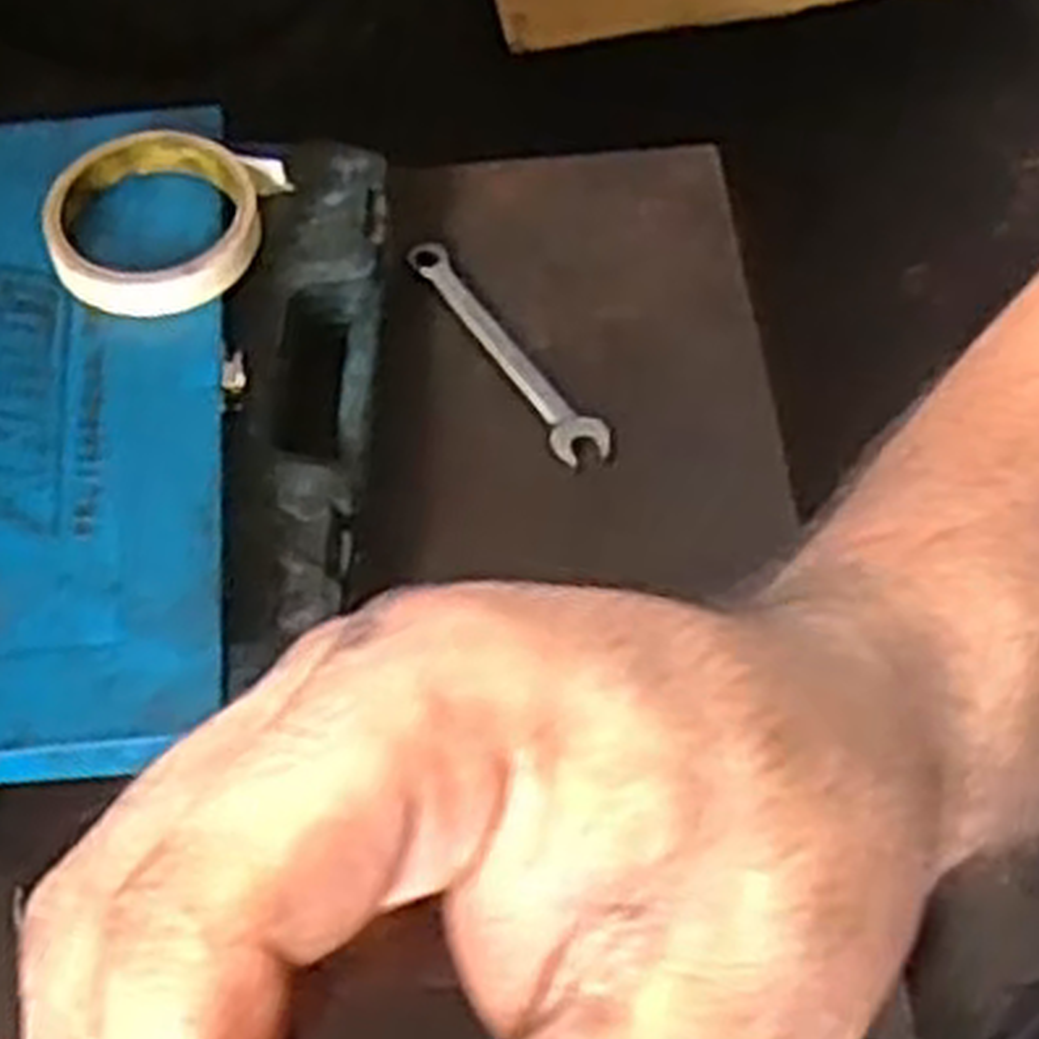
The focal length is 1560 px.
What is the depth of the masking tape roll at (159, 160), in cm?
66.9
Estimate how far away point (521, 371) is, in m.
0.732
